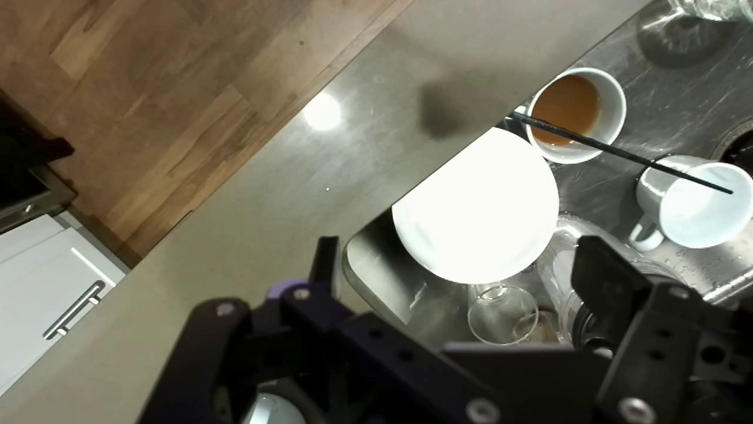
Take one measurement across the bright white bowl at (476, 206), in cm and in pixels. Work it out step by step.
Real size ~ 15.7 cm
Edge pixels: (421, 265), (549, 166)
Size in pixels = sqrt((549 - 421)**2 + (265 - 166)**2) = 162 px
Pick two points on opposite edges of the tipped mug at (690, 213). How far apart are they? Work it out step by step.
Real size ~ 9.3 cm
Edge pixels: (690, 156), (690, 247)
Size in pixels = 247 - 156 = 91 px
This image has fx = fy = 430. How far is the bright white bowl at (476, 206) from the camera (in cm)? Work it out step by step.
Distance = focal length * real size / size in pixels = 430 * 15.7 / 162 = 41.7 cm
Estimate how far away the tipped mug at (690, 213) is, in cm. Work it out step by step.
Distance = focal length * real size / size in pixels = 430 * 9.3 / 91 = 43.9 cm
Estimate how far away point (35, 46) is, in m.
1.220
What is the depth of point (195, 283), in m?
0.358
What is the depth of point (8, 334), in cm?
101.5
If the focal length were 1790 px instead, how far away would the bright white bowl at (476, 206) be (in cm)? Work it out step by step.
Distance = focal length * real size / size in pixels = 1790 * 15.7 / 162 = 173.5 cm
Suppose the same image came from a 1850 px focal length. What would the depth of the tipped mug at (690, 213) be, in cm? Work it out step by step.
Distance = focal length * real size / size in pixels = 1850 * 9.3 / 91 = 189.1 cm
